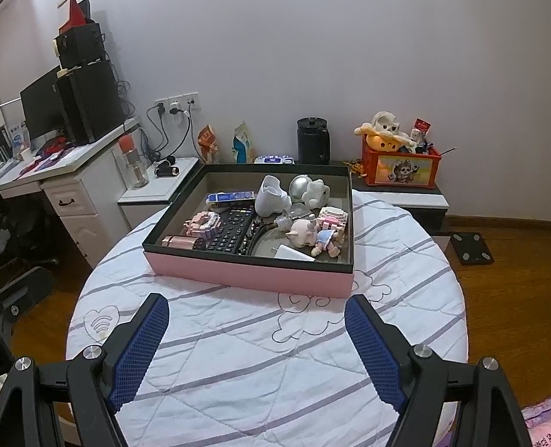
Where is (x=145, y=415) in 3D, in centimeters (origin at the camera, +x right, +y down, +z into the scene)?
(-13.2, 20.2, 20.2)

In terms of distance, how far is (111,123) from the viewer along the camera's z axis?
105.3cm

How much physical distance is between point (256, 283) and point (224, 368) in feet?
0.374

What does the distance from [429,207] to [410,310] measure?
832 millimetres

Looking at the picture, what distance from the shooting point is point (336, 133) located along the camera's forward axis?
1.196 meters

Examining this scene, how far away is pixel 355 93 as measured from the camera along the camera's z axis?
3.487ft

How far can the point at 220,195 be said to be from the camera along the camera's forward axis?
1.470 ft

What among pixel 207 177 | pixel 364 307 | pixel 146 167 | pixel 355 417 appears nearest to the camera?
pixel 364 307

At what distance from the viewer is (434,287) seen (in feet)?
0.999

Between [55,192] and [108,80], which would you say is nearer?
[55,192]

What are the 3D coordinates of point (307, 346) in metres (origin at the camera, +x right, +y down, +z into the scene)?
(0.036, 0.133, 0.268)

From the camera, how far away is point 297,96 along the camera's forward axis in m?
1.112

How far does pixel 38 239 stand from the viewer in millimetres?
1223

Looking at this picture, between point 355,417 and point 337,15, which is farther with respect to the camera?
point 337,15

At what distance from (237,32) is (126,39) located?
1.891 feet

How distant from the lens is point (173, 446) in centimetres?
17.8

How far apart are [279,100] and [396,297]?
3.482ft

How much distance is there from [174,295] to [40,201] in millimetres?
1800

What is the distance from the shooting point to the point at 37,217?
1214 mm

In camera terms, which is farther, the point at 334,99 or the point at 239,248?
the point at 334,99

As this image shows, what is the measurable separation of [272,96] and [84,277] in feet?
4.873

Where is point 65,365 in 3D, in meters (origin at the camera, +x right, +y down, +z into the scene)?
(-0.068, 0.047, 0.059)

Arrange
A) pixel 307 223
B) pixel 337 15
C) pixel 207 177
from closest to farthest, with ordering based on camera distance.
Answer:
pixel 307 223 → pixel 207 177 → pixel 337 15
